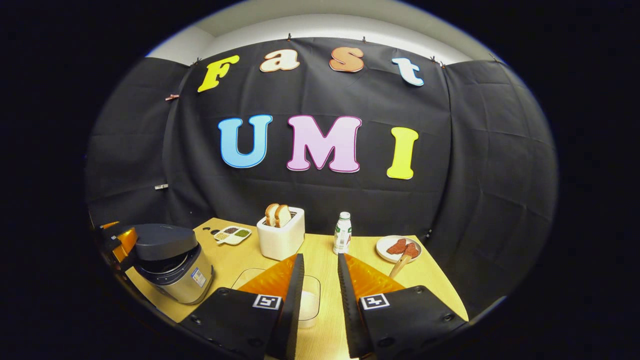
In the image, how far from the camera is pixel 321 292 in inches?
14.75

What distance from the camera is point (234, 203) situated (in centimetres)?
80.9

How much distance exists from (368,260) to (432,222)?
617mm

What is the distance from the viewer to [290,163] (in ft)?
2.523

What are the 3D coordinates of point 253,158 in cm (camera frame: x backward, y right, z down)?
(-76.3, -34.7, -14.7)

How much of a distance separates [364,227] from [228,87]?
122.9cm

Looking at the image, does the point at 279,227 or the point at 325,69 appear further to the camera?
the point at 325,69

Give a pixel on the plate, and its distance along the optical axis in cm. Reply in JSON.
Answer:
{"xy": [384, 247], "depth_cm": 60.4}

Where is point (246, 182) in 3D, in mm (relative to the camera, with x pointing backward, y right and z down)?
(-788, -397, -7)

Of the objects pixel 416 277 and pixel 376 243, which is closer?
pixel 416 277

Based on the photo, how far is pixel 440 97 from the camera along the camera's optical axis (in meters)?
0.663

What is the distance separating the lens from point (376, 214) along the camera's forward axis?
81.6cm

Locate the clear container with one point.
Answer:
[304, 300]

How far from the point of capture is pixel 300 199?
0.807 metres

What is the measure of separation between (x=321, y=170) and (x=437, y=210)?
796mm

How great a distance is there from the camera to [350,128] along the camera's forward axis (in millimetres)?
731

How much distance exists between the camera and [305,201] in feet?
2.653

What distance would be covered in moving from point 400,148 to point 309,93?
1.884ft

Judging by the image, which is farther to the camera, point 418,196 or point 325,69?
point 418,196

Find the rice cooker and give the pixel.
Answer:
(172,265)
